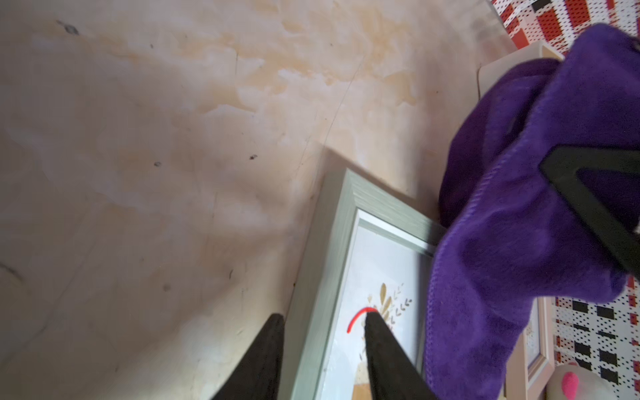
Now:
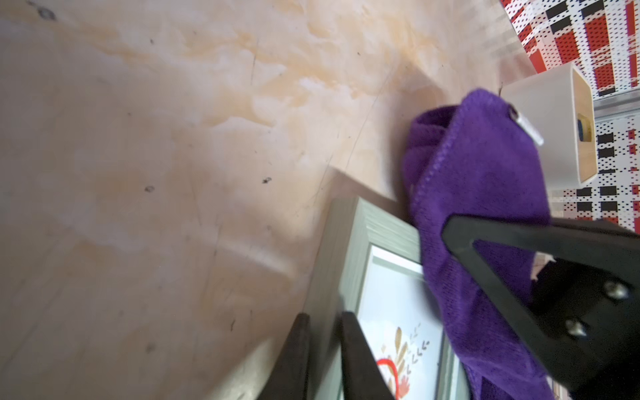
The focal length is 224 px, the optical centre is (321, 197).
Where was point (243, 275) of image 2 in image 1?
[237, 234]
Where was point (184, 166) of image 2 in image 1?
[183, 146]
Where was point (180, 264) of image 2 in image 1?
[185, 224]
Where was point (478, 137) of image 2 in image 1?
moved
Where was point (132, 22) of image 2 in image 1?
[135, 31]
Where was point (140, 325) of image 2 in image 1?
[157, 270]
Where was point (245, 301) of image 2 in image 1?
[240, 255]
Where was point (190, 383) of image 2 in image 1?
[199, 317]
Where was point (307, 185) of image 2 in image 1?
[289, 161]
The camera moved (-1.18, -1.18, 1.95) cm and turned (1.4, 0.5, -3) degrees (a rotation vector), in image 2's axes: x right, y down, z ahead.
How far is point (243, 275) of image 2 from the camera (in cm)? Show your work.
Same point in image 1: (237, 234)
Lens distortion: small
With the camera's turn undone = (237, 234) rotated by (-1.4, -0.5, 3) degrees = (232, 235)
Disparity in y = 235 - 275 = -40 px
Pixels from centre = 235 - 197 = 38 px
Depth = (focal length * move down - pixels from centre * move ahead) / disparity = (224 * (-1.18) - 38 * 1.95) / (-40) = (-264.32 - 74.1) / (-40) = -338.42 / (-40) = 8.5 cm
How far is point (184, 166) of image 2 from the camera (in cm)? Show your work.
Same point in image 1: (183, 146)
Lens distortion: small
With the camera's turn undone = (183, 146) rotated by (-1.4, -0.5, 3) degrees = (184, 144)
Disparity in y = 144 - 166 = -22 px
Pixels from centre = 144 - 197 = -53 px
Depth = (focal length * move down - pixels from centre * move ahead) / disparity = (224 * (-1.18) - (-53) * 1.95) / (-22) = (-264.32 - (-103.35)) / (-22) = -160.97 / (-22) = 7.3 cm
